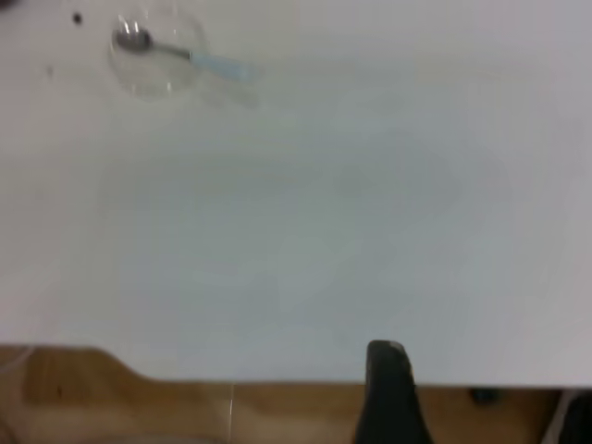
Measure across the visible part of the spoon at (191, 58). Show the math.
Physical size: about 12.6 cm
Edge pixels: (114, 30), (249, 80)
Apparent size = sqrt((249 - 114)^2 + (80 - 30)^2) = 144 px
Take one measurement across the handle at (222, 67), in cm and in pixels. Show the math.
Physical size: about 6.1 cm
Edge pixels: (190, 59), (256, 76)
Apparent size = sqrt((256 - 190)^2 + (76 - 59)^2) = 68 px
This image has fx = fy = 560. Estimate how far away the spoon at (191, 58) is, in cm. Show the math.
Depth = focal length * physical size / apparent size = 560 * 12.6 / 144 = 49.0 cm
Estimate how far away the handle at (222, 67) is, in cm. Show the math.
Depth = focal length * physical size / apparent size = 560 * 6.1 / 68 = 50.2 cm
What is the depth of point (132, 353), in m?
0.444
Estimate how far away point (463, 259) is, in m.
0.457
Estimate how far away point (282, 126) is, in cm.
49.3
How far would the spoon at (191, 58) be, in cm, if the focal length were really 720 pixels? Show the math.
Depth = focal length * physical size / apparent size = 720 * 12.6 / 144 = 63.0 cm
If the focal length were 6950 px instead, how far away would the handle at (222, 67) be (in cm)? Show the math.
Depth = focal length * physical size / apparent size = 6950 * 6.1 / 68 = 623.5 cm
